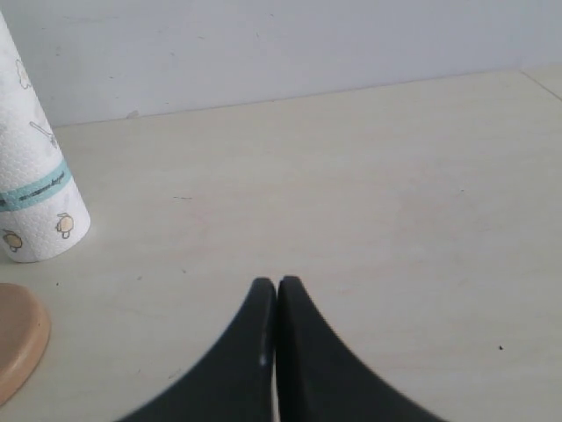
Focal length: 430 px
Along the camera's viewing axis, the paper towel roll near 44,213 is 39.9 cm out.
Horizontally, the paper towel roll near 44,213 is offset from the gripper to the left.
